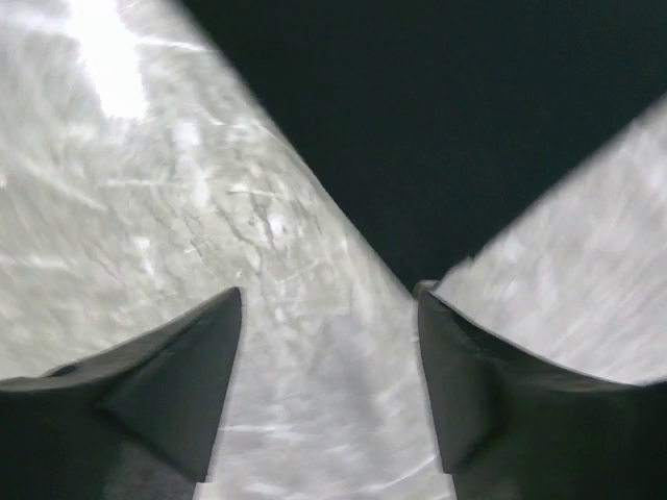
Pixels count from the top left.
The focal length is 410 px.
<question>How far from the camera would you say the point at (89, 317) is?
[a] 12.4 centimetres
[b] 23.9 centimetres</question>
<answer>[b]</answer>
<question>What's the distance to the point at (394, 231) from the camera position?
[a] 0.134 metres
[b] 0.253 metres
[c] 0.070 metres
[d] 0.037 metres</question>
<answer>[b]</answer>
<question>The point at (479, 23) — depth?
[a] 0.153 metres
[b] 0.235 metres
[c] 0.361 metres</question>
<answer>[b]</answer>
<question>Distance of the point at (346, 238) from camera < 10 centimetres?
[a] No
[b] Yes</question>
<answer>[a]</answer>
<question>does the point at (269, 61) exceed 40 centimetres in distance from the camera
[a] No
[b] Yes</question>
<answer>[a]</answer>
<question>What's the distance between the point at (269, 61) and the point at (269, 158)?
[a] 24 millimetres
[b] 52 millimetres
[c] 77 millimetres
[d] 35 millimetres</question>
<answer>[b]</answer>
